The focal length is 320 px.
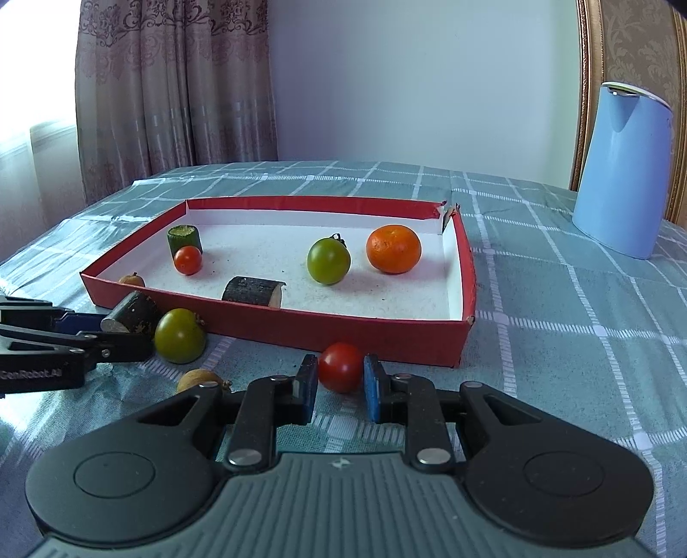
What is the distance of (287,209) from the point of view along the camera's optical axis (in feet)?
1.144

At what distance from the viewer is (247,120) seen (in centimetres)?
122.6

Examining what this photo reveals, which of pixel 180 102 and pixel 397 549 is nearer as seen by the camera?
pixel 397 549

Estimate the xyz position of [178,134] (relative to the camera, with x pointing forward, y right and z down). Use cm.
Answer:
(92.9, -56.0, -52.7)

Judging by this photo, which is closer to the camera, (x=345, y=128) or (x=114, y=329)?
(x=114, y=329)

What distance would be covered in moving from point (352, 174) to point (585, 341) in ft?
1.525

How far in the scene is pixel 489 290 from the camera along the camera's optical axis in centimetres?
24.3

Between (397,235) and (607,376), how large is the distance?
19.5cm

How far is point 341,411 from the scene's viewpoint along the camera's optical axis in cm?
15.7

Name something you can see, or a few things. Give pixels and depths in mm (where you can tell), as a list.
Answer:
- blue kettle (622, 171)
- red tomato (341, 366): 135 mm
- tan fruit (199, 379)
- green tomato (179, 335): 173 mm
- red box (386, 338): 173 mm

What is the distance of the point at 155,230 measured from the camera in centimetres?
32.0

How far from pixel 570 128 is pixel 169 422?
114.3 centimetres

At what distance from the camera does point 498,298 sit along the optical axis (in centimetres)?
23.2

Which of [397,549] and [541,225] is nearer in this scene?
[397,549]

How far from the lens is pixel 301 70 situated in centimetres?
111.6

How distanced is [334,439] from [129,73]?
1155 millimetres

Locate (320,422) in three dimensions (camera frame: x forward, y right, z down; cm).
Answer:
(15.1, -1.0, 6.8)

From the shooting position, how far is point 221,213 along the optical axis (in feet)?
1.202
